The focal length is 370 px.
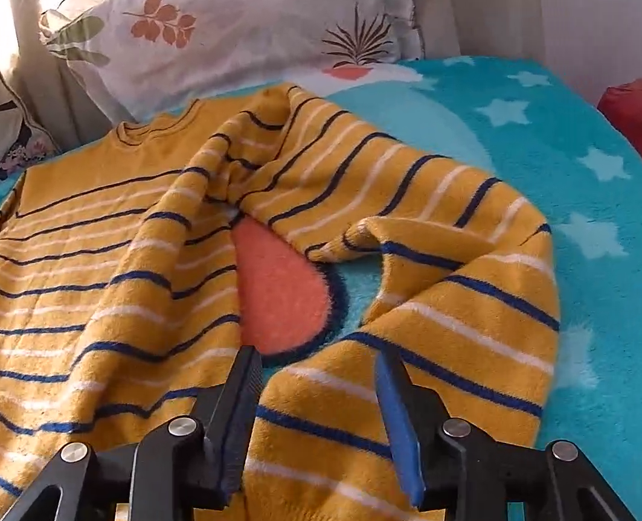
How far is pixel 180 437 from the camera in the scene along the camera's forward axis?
7.0 centimetres

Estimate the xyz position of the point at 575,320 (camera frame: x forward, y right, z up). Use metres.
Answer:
(0.159, 0.133, -0.032)

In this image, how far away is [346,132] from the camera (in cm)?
23.8

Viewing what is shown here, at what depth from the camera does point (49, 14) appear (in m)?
0.304

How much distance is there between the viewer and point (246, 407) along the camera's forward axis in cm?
9.1

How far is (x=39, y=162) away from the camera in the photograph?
0.466m

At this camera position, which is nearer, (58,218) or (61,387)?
(61,387)

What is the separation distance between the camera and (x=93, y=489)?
5.5 cm

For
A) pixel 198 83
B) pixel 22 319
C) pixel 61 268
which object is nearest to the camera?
pixel 22 319

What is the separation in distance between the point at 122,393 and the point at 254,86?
0.389 meters

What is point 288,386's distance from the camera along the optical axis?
0.446 feet

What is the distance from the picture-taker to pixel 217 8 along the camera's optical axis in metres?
0.334

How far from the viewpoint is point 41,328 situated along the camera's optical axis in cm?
21.5

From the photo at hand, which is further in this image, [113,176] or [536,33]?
[536,33]

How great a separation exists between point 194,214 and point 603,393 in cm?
24.8

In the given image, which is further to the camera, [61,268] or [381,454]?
[61,268]

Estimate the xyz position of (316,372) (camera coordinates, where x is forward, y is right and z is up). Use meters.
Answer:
(0.137, -0.002, -0.043)

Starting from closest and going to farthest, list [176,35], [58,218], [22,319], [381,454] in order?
[381,454]
[22,319]
[58,218]
[176,35]

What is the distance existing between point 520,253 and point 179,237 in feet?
0.596

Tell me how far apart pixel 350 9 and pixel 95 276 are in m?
0.382

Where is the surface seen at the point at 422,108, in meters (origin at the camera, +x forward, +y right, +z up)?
(0.317, 0.095, 0.141)

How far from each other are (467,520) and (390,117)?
318 millimetres
